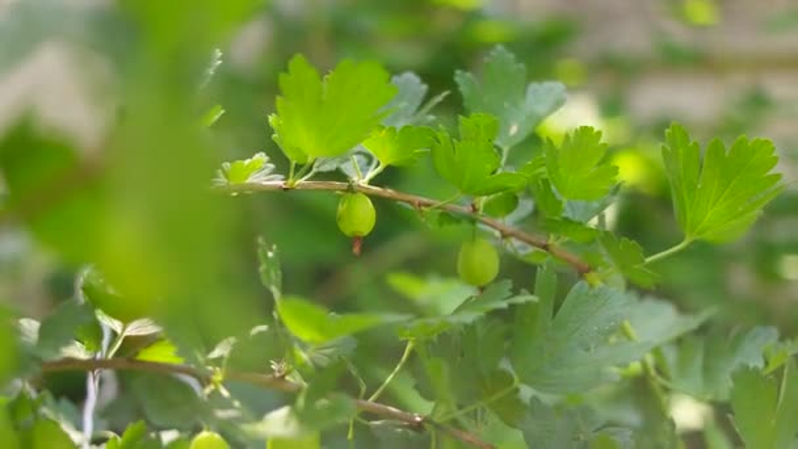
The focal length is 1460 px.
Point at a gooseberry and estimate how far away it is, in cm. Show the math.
Pixel: (356, 218)
Opposite edges: (356, 192), (357, 254)
Size in the image = sqrt((357 - 356)^2 + (254 - 192)^2) = 62 px
True size: about 1.9 cm
Distance = focal length * true size / size in the image = 1460 * 1.9 / 62 = 44.7 cm
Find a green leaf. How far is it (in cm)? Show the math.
Pixel: (574, 342)
Opposite edges: (516, 369), (633, 305)
Size in the image = sqrt((633 - 516)^2 + (369 - 305)^2) = 133 px
True size: about 4.2 cm
Distance = focal length * true size / size in the image = 1460 * 4.2 / 133 = 46.1 cm
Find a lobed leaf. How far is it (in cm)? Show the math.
Pixel: (328, 108)
Opposite edges: (273, 135), (387, 79)
Size in the image = sqrt((387 - 273)^2 + (135 - 79)^2) = 127 px
True size: about 3.6 cm
Distance = focal length * true size / size in the image = 1460 * 3.6 / 127 = 41.4 cm
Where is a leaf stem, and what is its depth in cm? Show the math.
Pixel: (395, 370)
Opposite edges: (372, 401), (415, 340)
Size in the image = sqrt((415 - 372)^2 + (401 - 340)^2) = 75 px
True size: about 2.3 cm
Distance = focal length * true size / size in the image = 1460 * 2.3 / 75 = 44.8 cm
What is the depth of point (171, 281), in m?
0.289
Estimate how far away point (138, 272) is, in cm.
28.9
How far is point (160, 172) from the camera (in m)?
0.284
